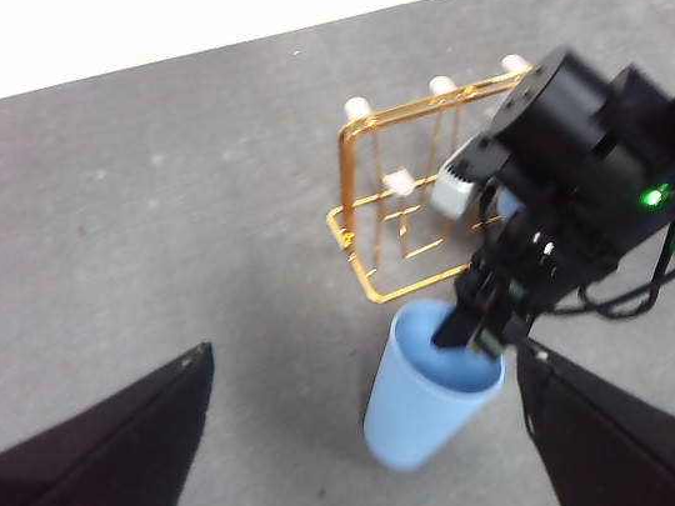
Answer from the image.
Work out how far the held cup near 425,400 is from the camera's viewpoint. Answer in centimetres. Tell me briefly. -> The held cup near 425,400 sits 36.6 cm from the camera.
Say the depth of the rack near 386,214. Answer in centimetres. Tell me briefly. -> Along the camera's viewing axis, the rack near 386,214 is 63.4 cm out.
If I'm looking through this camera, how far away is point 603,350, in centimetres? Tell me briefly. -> Point 603,350 has a depth from the camera of 51.4 cm.
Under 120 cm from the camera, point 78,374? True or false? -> true
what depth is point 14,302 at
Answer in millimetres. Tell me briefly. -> From where the picture was taken, point 14,302 is about 589 mm away.
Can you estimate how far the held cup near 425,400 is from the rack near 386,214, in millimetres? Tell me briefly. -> The distance separating the rack near 386,214 and the held cup near 425,400 is roughly 302 mm.
